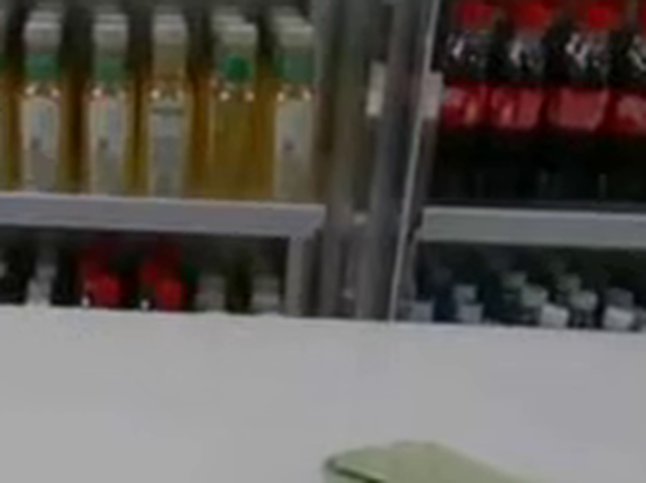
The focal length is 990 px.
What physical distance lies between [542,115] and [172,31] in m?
0.446

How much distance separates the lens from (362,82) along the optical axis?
43.41 inches

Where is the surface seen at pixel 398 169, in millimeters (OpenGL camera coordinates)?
(72, 74, -1093)

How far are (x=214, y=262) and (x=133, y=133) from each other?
0.288m

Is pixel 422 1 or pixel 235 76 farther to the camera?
pixel 235 76

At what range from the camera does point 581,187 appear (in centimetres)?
128.3

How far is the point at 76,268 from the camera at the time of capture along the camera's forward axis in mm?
1304

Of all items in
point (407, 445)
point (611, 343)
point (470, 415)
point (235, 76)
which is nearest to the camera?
point (407, 445)

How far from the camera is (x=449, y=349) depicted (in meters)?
0.649

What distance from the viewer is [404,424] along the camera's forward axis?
1.794ft

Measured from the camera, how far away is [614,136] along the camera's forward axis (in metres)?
1.266

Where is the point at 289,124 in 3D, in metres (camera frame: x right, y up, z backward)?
(-0.043, 0.134, -1.178)

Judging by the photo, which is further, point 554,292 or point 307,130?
point 554,292

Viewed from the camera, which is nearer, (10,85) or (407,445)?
(407,445)

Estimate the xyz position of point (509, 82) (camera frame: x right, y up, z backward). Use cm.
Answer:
(20.3, 17.8, -122.2)

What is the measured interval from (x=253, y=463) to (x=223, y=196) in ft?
2.400

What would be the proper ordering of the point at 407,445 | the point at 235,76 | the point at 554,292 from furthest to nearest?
the point at 554,292
the point at 235,76
the point at 407,445

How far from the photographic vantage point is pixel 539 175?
4.167ft

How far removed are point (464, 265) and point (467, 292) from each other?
83 mm

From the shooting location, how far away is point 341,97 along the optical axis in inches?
45.47

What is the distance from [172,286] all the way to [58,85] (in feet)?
0.903

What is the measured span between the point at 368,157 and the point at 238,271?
35.7 centimetres

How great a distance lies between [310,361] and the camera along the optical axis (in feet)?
1.996
